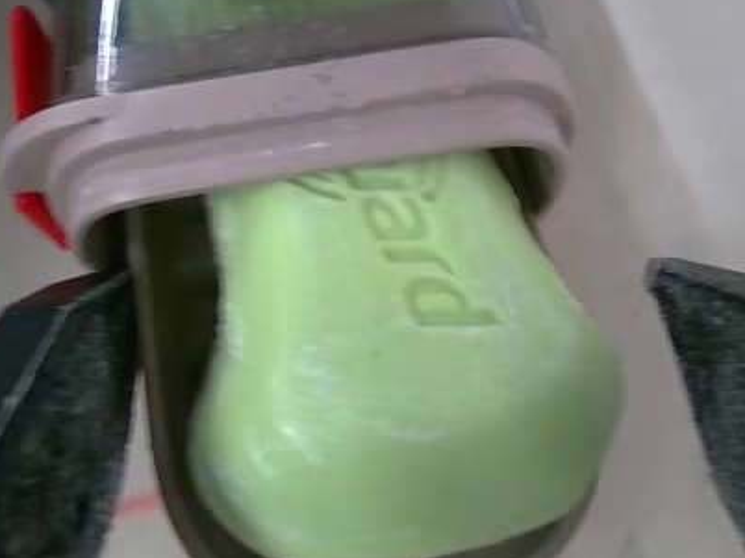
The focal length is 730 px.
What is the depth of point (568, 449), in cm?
7.3
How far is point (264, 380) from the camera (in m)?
0.07
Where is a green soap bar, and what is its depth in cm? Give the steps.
Position in the image: (399, 356)
Edge pixels: (198, 395), (601, 336)
Apparent size = sqrt((601 - 198)**2 + (395 - 336)**2) = 407 px
Actual size ~ 4.3 cm
Distance = focal length * actual size / apparent size = 730 * 4.3 / 407 = 7.7 cm
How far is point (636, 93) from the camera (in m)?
0.13
